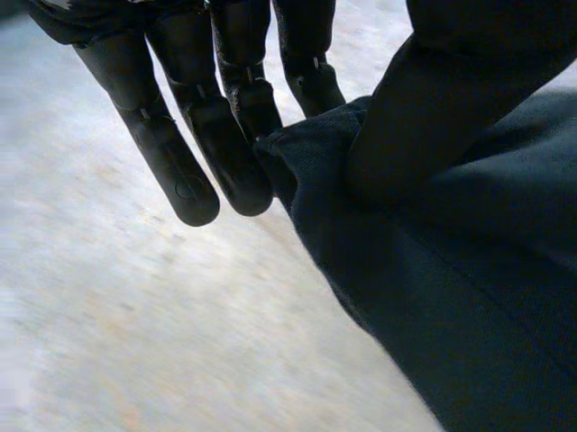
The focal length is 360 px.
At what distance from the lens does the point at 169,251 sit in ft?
2.044

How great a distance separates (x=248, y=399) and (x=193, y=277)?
0.695 feet

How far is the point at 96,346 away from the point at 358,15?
36.39 inches

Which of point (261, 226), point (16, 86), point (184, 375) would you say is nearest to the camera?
point (184, 375)

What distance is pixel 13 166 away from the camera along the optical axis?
0.732m

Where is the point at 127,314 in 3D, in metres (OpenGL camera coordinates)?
(-0.263, -0.156, -0.571)

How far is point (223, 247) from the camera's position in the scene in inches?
24.53

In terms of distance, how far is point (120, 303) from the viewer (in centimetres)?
58.0

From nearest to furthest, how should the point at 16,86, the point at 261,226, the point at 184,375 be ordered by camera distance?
the point at 184,375 < the point at 261,226 < the point at 16,86

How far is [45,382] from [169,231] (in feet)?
0.956

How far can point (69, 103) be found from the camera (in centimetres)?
81.4

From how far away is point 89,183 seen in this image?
0.703 meters

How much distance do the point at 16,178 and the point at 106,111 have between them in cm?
23.2

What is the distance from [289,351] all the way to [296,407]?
0.076 metres

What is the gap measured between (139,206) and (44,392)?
1.080 feet

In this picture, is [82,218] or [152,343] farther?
[82,218]

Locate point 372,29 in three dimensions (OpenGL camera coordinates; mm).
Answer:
(204, 465, -859)

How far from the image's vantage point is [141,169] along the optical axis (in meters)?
0.713

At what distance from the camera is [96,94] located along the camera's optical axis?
82.6cm

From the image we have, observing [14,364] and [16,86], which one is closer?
[14,364]

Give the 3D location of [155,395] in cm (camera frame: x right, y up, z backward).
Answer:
(-19.5, -25.8, -51.1)

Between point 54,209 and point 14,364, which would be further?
point 54,209

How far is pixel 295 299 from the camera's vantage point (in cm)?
57.3
